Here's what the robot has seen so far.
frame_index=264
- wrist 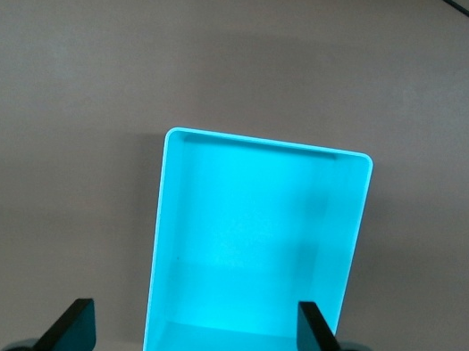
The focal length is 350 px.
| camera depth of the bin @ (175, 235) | 19.5 in. |
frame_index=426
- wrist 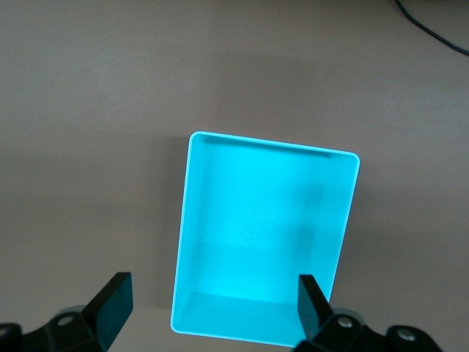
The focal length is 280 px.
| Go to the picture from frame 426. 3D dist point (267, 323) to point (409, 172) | 13.9 in. |
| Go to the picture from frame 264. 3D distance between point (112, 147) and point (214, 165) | 5.7 in. |
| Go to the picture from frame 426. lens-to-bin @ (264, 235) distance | 19.9 in. |
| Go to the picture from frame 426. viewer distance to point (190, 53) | 18.2 in. |
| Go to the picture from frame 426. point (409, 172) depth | 19.2 in. |
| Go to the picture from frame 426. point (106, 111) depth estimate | 18.9 in. |
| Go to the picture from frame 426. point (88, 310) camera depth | 4.5 in. |
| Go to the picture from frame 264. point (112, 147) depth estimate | 19.0 in. |
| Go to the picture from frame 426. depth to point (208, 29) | 17.9 in. |
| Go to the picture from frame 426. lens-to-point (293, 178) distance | 19.3 in. |
